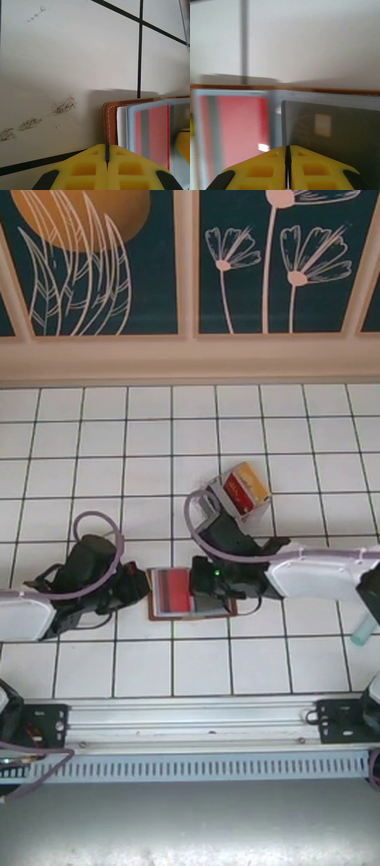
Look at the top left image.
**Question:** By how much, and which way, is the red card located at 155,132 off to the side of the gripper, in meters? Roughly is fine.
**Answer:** right: 0.04

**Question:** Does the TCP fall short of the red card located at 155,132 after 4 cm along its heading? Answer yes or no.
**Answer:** No

